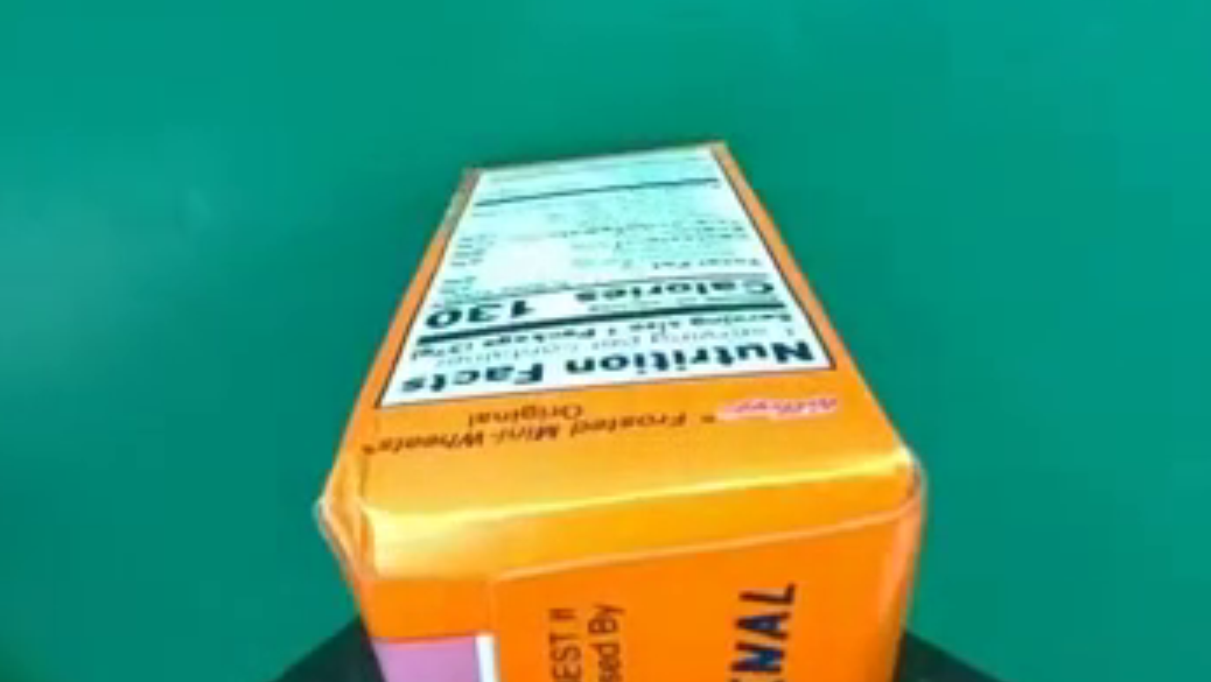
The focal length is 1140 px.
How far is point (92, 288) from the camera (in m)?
0.20
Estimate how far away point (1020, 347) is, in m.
0.21
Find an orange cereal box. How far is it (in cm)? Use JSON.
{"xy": [631, 529], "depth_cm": 7.2}
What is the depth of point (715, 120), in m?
0.19
